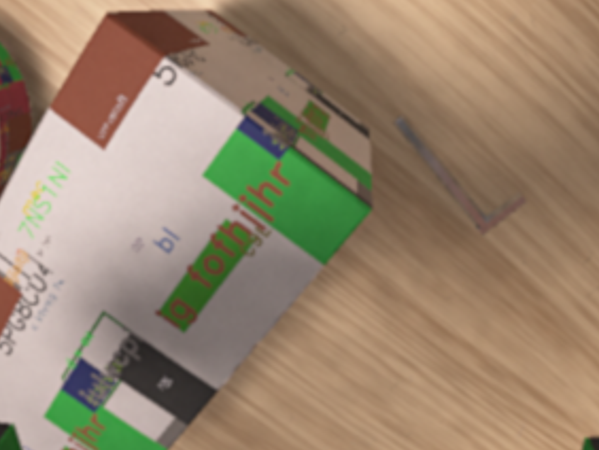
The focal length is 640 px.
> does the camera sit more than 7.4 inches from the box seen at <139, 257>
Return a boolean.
False
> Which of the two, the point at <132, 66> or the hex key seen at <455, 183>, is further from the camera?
The hex key seen at <455, 183>
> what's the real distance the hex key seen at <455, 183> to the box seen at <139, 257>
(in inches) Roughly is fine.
5 inches
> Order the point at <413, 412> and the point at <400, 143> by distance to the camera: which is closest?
The point at <400, 143>
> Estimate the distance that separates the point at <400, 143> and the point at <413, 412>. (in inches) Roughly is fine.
5 inches
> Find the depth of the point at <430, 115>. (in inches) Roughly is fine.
9 inches
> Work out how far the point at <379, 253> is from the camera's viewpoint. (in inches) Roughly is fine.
9 inches
